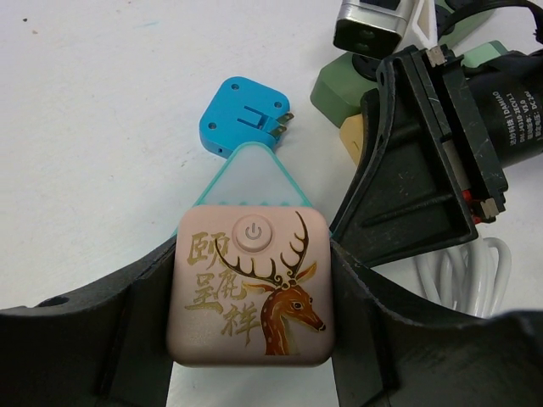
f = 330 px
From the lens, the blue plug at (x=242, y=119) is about 247 mm away.
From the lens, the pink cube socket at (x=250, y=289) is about 113 mm away.
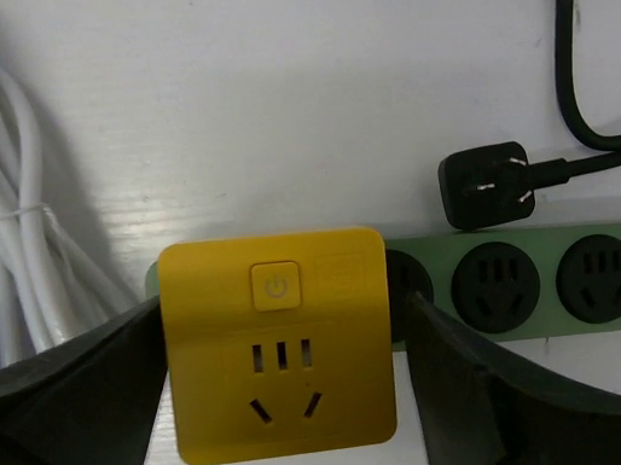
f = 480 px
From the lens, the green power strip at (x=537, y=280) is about 190 mm away.
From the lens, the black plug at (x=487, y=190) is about 201 mm away.
